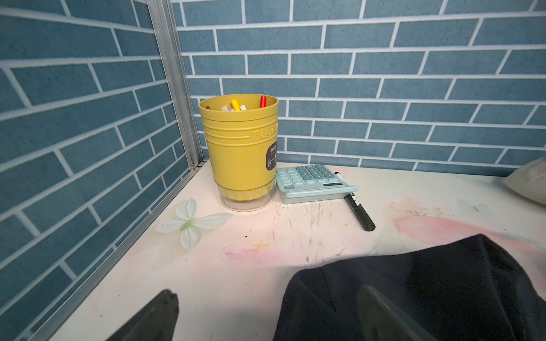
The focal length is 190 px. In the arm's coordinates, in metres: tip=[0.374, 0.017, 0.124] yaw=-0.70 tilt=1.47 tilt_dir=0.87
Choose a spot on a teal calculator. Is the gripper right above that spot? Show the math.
Teal calculator: pixel (313, 182)
Where the gripper would land: below the picture
Error right in the picture ≈ 0.085 m
Error up in the picture ≈ 0.233 m
Picture right, in the arm's axes = (cos(yaw), sin(yaw)) = (cos(-0.70), sin(-0.70)) = (0.765, -0.644)
Picture up, in the arm's axes = (-sin(yaw), cos(yaw)) = (0.644, 0.765)
Move = error right · picture right + error up · picture up = 0.085 · (0.765, -0.644) + 0.233 · (0.644, 0.765) = (0.215, 0.124) m
New position = tip + move = (0.374, 0.017) + (0.215, 0.124) = (0.589, 0.141) m
Length of the move = √(0.215² + 0.124²) = 0.248 m
Lined up (within 0.02 m)? 0.248 ≥ 0.02, so no
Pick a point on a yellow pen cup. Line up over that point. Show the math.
Yellow pen cup: pixel (241, 153)
Where the gripper would land: below the picture
Error right in the picture ≈ -0.034 m
Error up in the picture ≈ 0.191 m
Picture right, in the arm's axes = (cos(yaw), sin(yaw)) = (cos(-0.70), sin(-0.70)) = (0.765, -0.644)
Picture up, in the arm's axes = (-sin(yaw), cos(yaw)) = (0.644, 0.765)
Move = error right · picture right + error up · picture up = -0.034 · (0.765, -0.644) + 0.191 · (0.644, 0.765) = (0.097, 0.168) m
New position = tip + move = (0.374, 0.017) + (0.097, 0.168) = (0.471, 0.185) m
Length of the move = √(0.097² + 0.168²) = 0.194 m
Already lined up (within 0.02 m)? 0.194 ≥ 0.02, so no
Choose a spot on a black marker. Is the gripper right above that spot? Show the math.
Black marker: pixel (359, 207)
Where the gripper would land: below the picture
Error right in the picture ≈ 0.148 m
Error up in the picture ≈ 0.182 m
Picture right, in the arm's axes = (cos(yaw), sin(yaw)) = (cos(-0.70), sin(-0.70)) = (0.765, -0.644)
Picture up, in the arm's axes = (-sin(yaw), cos(yaw)) = (0.644, 0.765)
Move = error right · picture right + error up · picture up = 0.148 · (0.765, -0.644) + 0.182 · (0.644, 0.765) = (0.230, 0.044) m
New position = tip + move = (0.374, 0.017) + (0.230, 0.044) = (0.604, 0.061) m
Length of the move = √(0.230² + 0.044²) = 0.234 m
Lined up (within 0.02 m)? 0.234 ≥ 0.02, so no
